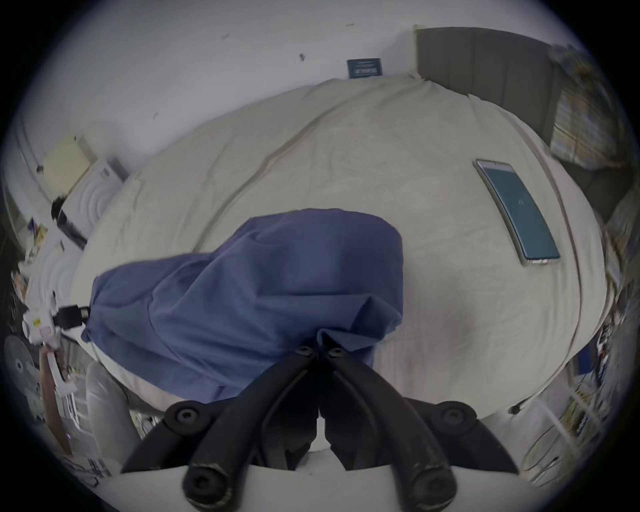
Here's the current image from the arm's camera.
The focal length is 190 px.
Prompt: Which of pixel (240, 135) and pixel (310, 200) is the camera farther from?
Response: Pixel (240, 135).

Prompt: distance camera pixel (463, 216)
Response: About 15.3 centimetres.

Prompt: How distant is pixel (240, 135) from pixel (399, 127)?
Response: About 36.8 centimetres.

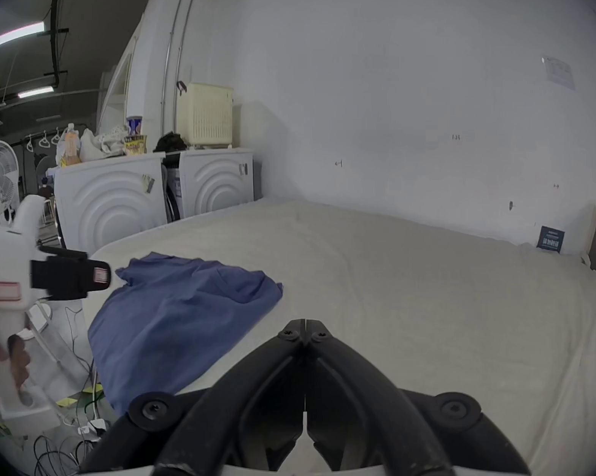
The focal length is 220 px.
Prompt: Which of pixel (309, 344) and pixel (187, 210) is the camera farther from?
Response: Pixel (187, 210).

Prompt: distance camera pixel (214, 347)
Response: About 30.3 centimetres.

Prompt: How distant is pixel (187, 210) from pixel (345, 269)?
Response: About 95.0 centimetres.

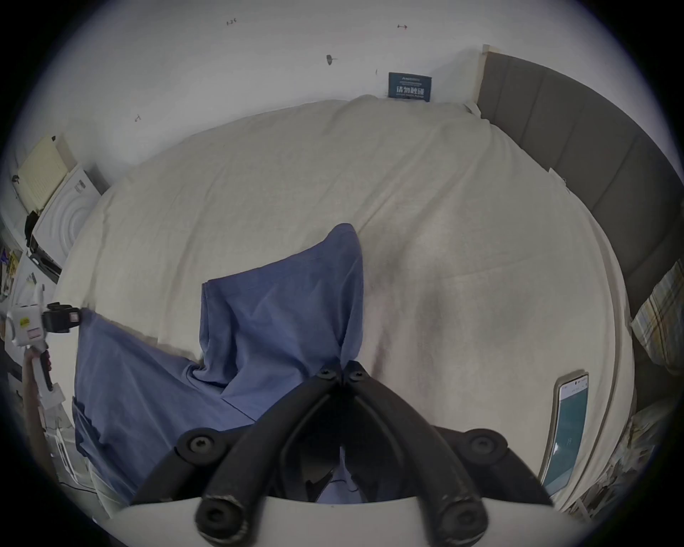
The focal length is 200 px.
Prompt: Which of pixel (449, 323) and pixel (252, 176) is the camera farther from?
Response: Pixel (252, 176).

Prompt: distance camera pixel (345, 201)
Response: About 23.8 centimetres.

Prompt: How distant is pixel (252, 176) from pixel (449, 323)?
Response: About 35.2 centimetres.

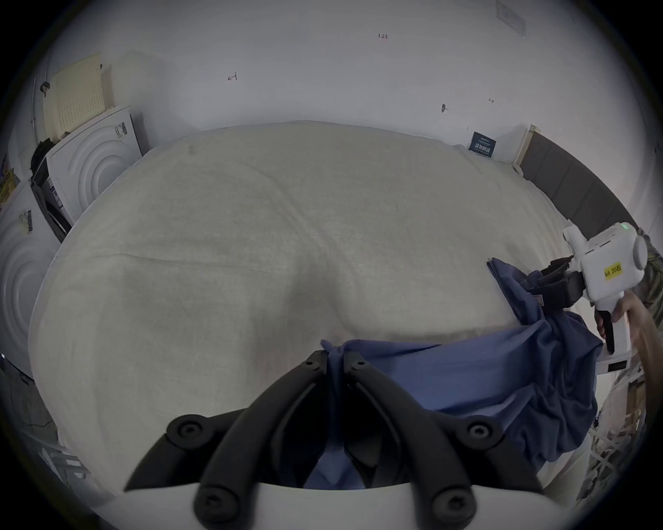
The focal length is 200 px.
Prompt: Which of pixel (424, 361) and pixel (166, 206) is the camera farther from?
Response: Pixel (166, 206).

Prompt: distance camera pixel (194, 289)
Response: About 17.8 centimetres.

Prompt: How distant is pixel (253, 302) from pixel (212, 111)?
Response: About 105.1 centimetres.

